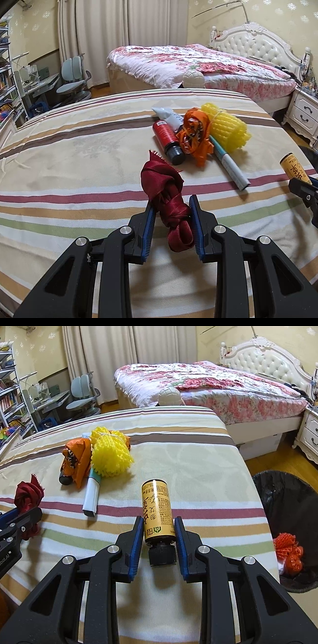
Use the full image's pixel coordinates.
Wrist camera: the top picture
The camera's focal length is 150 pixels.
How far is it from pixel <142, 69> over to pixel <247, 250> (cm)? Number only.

92.5

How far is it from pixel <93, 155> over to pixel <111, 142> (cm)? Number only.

3.4

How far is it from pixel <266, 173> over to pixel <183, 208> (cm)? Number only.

13.9

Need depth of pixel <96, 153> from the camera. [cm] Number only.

20.4

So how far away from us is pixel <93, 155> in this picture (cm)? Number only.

20.2

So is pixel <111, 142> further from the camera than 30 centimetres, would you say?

nope

